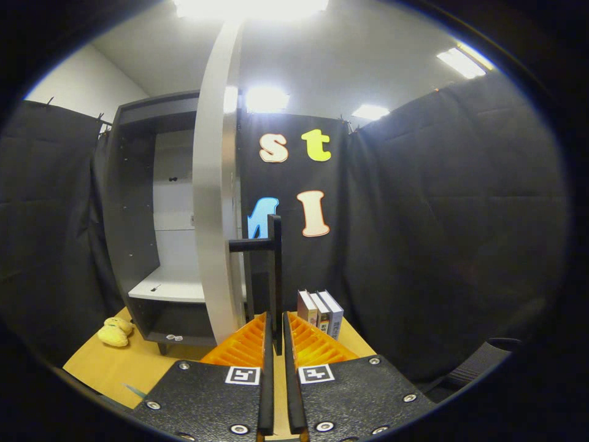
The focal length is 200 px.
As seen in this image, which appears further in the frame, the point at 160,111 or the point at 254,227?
the point at 254,227

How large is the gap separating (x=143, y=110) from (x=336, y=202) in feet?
3.748

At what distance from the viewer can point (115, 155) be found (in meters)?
0.349

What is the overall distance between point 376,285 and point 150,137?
131.7 cm

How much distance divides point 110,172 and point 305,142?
1.164 m

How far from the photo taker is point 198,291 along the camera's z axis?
0.471 metres

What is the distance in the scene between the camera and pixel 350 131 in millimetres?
1305

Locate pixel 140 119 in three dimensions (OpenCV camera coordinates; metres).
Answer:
(-0.418, -0.339, 0.366)

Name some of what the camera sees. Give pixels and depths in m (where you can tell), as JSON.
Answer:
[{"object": "white wall", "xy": [81, 86]}, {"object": "tan tabletop", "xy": [124, 368]}, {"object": "cabinet door", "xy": [215, 184]}, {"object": "dark cabinet", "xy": [137, 215], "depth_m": 0.506}]

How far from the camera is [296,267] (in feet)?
3.879

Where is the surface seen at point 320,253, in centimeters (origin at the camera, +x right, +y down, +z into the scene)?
(16.1, 22.8, 120.7)

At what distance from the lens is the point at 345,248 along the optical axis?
1.213m

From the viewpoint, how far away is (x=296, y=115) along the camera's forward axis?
1.267 m

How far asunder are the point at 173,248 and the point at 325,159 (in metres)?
1.079

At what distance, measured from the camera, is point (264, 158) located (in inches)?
47.37

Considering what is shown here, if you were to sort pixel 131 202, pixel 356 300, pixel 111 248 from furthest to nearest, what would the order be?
1. pixel 356 300
2. pixel 131 202
3. pixel 111 248

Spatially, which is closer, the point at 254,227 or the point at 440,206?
the point at 440,206

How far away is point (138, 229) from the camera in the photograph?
0.514 m
